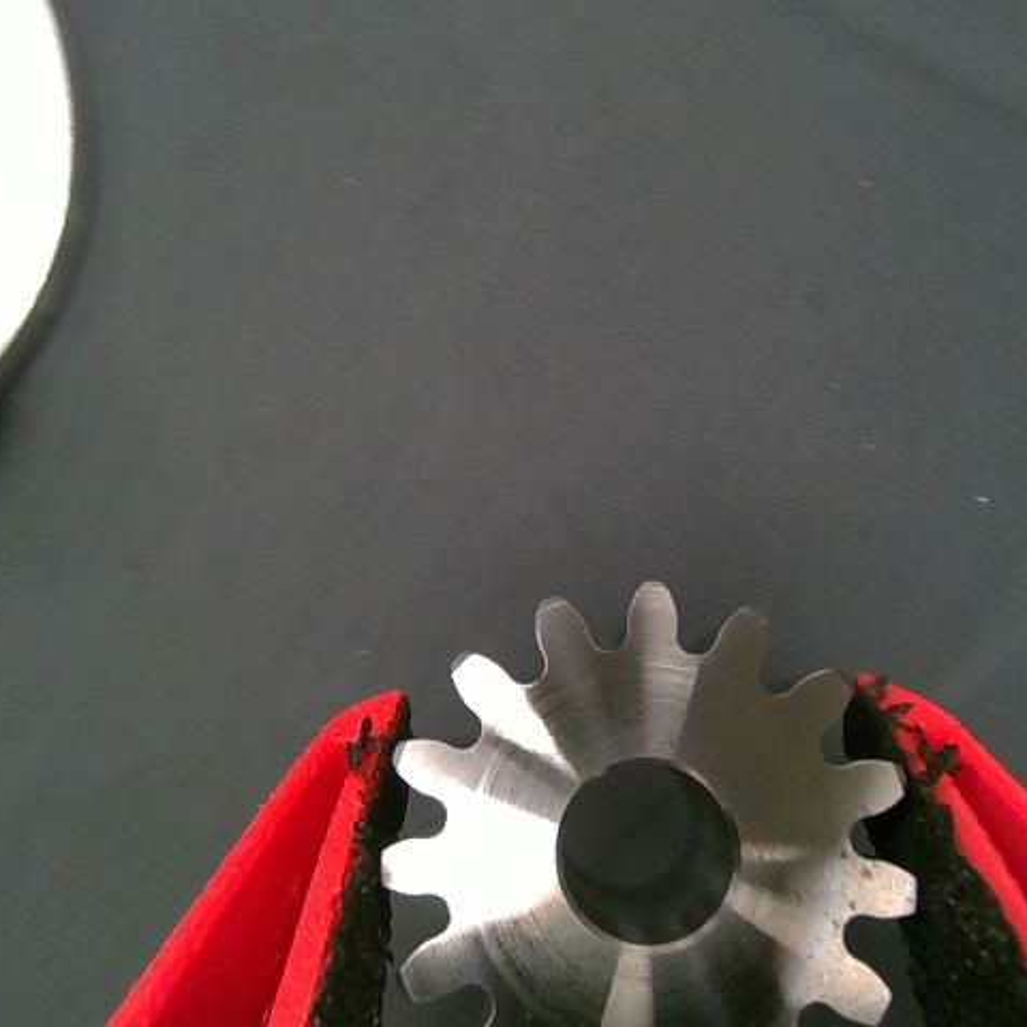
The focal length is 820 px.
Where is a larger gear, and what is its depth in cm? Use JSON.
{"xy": [645, 859], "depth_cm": 7.4}
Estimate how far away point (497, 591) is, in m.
0.159
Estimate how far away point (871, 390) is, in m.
0.164
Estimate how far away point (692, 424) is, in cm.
16.2
